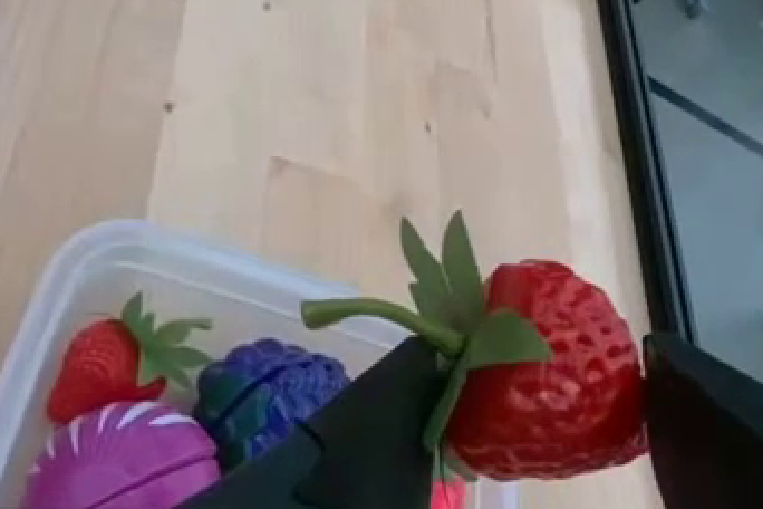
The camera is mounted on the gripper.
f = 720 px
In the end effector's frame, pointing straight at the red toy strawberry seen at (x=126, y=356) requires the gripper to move down.
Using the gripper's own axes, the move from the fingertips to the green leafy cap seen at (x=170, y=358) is 106 mm left, 59 mm down and 104 mm forward.
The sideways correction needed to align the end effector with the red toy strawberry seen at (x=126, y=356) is 116 mm left.
